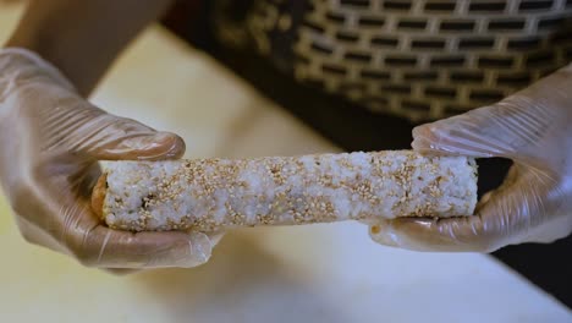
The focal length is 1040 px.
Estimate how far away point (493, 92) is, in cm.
69.4
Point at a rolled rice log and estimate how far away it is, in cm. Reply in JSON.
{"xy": [282, 191], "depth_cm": 54.0}
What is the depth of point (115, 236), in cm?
55.1
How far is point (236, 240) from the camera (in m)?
0.68
